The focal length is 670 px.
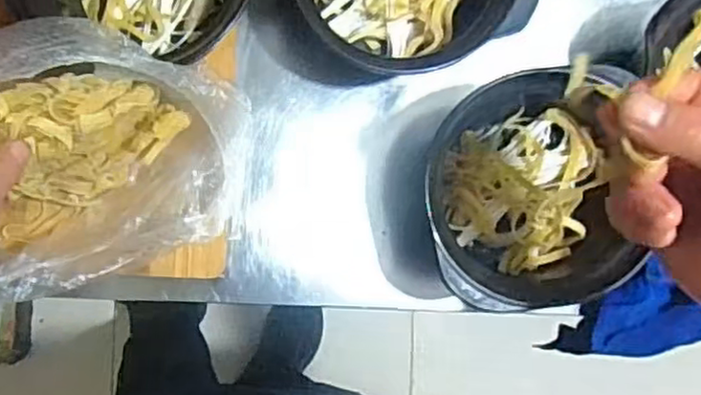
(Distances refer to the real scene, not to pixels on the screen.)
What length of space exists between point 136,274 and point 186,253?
4.5 cm

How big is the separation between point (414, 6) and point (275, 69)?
0.399ft

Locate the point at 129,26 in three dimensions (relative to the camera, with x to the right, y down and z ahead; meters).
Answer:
(-0.178, -0.137, 0.516)

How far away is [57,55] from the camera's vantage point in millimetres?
402

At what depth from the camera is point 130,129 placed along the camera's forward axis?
0.49 m

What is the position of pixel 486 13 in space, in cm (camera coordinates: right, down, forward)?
(9.6, -13.9, 55.2)

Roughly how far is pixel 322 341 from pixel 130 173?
0.87 m

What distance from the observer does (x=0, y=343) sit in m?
1.18

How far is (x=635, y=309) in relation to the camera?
585mm

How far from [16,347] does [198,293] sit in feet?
2.77

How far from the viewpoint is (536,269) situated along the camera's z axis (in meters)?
0.59

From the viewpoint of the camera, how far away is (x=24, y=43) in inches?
15.49

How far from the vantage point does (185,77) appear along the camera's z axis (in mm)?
456

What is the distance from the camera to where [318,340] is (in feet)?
4.36

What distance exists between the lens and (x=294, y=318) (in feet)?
4.32

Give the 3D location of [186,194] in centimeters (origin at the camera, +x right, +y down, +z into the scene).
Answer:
(-12.7, -0.2, 49.8)
